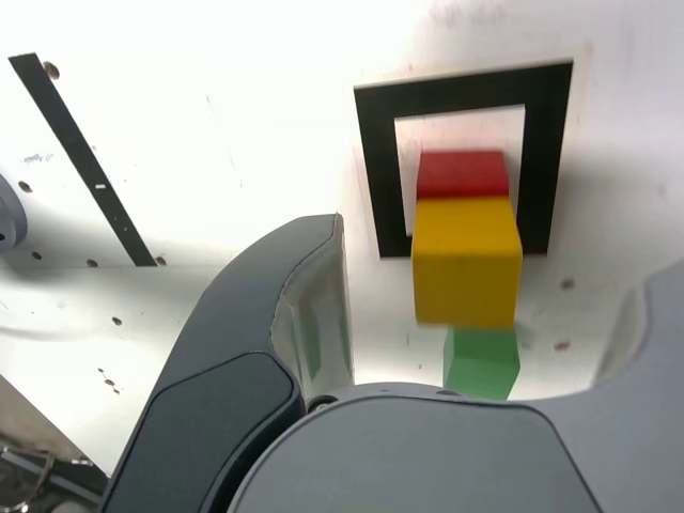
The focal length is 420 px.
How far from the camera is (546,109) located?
19.2cm

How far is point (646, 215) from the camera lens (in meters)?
0.214

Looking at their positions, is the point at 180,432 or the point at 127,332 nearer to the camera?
the point at 180,432

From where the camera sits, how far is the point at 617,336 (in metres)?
0.267

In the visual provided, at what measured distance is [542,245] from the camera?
0.237m

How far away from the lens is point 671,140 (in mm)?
190

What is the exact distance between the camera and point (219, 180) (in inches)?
9.98

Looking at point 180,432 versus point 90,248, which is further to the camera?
point 90,248

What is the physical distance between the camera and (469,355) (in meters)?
0.254

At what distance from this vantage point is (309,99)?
212 millimetres

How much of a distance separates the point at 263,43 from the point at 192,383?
0.178 m

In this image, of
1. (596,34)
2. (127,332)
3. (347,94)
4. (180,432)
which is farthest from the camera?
(127,332)

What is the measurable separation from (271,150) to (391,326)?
151 mm

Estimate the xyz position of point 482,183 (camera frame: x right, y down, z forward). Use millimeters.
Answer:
(64, -33, 186)

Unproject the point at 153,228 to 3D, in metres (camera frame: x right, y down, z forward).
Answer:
(-0.129, -0.020, 0.289)

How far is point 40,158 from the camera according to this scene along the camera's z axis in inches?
10.67

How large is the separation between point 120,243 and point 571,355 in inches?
13.03

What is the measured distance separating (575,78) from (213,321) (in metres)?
0.187

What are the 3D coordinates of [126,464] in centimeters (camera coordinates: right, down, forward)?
(-3.2, 3.1, 6.2)

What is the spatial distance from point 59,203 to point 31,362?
0.259 metres

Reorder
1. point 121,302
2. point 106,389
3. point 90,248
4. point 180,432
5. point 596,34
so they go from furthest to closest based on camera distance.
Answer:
point 106,389
point 121,302
point 90,248
point 596,34
point 180,432

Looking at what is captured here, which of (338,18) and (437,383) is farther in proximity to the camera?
(437,383)

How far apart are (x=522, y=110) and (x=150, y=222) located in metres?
0.239
